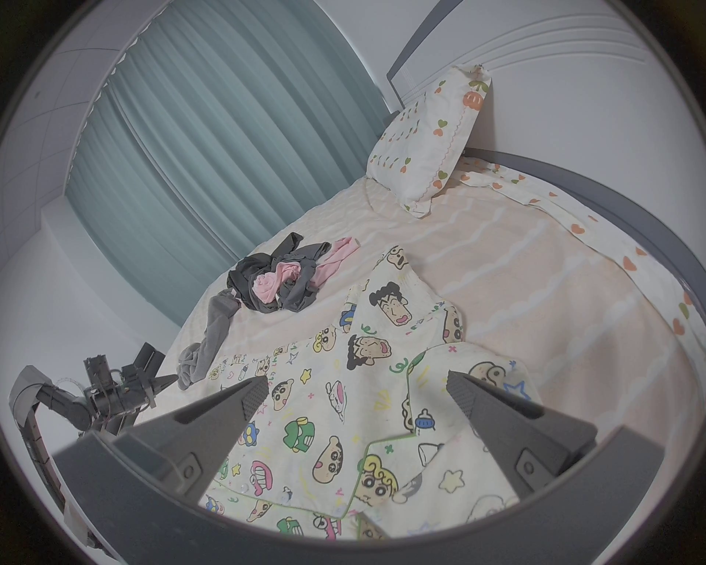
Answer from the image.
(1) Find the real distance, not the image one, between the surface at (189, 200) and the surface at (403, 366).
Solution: 1878 mm
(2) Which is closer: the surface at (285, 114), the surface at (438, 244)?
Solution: the surface at (438, 244)
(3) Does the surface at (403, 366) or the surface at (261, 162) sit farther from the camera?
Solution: the surface at (261, 162)
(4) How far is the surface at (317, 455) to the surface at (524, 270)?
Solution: 324 mm
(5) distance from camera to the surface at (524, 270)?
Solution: 184 mm
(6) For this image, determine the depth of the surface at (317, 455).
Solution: 166 mm
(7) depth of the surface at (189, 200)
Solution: 1185 mm
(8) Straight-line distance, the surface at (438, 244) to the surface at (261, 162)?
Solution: 1383 mm
